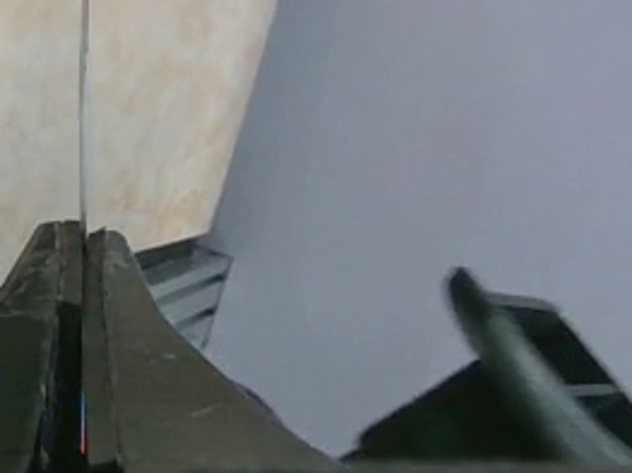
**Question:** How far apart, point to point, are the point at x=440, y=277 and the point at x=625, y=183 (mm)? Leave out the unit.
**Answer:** 140

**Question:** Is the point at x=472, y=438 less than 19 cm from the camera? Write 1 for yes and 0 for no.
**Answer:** 0

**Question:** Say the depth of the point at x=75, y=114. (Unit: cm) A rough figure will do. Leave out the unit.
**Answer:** 51

